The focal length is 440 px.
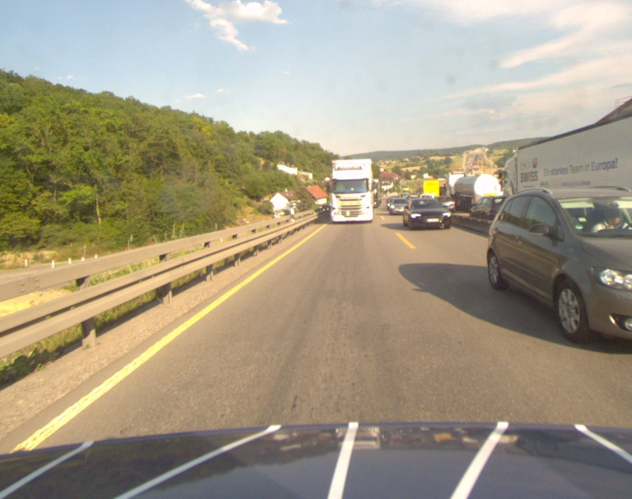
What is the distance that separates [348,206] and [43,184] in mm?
66725

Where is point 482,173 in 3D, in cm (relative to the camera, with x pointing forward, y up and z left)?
(3582, 650, -1439)

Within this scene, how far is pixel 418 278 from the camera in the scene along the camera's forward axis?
28.8 ft

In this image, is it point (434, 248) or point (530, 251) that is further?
point (434, 248)

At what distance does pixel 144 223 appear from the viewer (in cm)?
8200

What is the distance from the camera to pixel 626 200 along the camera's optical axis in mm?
13295

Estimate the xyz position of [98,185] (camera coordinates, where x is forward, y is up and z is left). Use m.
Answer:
(79.49, 11.45, 36.89)

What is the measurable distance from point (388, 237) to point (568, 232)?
11712mm

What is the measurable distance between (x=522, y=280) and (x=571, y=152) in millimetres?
14424

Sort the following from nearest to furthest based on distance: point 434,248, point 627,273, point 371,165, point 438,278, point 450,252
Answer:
1. point 627,273
2. point 438,278
3. point 450,252
4. point 434,248
5. point 371,165

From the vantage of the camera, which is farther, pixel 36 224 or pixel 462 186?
pixel 36 224

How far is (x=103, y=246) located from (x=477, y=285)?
7712cm

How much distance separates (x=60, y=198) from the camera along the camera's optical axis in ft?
256

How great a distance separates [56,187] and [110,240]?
12494mm

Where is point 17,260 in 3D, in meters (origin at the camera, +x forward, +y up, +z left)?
(67.37, -1.16, 41.60)

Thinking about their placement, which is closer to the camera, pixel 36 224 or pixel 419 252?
pixel 419 252

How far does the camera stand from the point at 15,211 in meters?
66.3

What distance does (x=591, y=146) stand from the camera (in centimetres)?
1511

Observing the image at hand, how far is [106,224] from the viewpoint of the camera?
7967cm

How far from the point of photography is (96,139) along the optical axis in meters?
75.7

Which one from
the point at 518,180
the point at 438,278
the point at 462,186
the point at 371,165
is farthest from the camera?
the point at 462,186

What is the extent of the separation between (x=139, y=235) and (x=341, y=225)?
2427 inches

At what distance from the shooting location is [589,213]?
18.3 ft
